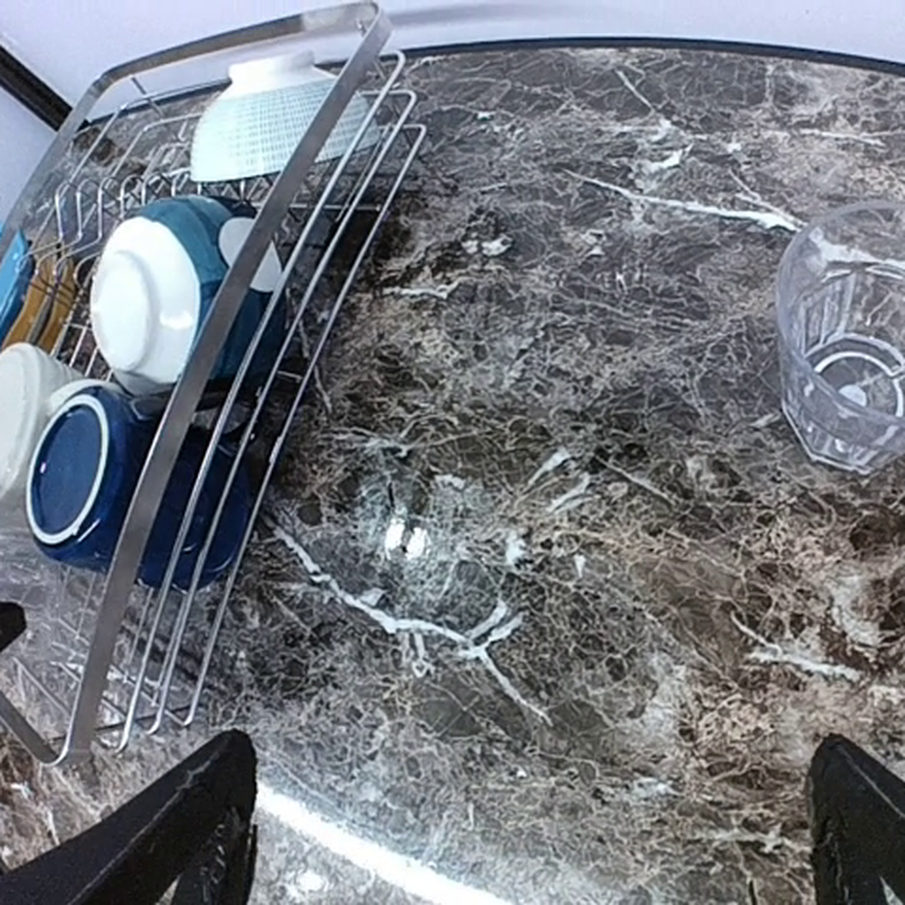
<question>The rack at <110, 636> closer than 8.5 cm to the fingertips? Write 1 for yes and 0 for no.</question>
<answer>0</answer>
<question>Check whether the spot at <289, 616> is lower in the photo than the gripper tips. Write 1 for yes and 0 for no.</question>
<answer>0</answer>
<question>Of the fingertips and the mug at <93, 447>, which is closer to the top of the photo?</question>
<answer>the mug at <93, 447></answer>
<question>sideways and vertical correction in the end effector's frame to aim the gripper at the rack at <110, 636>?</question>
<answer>left: 16.8 cm and down: 7.0 cm</answer>
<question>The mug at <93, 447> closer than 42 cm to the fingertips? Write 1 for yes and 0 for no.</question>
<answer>1</answer>
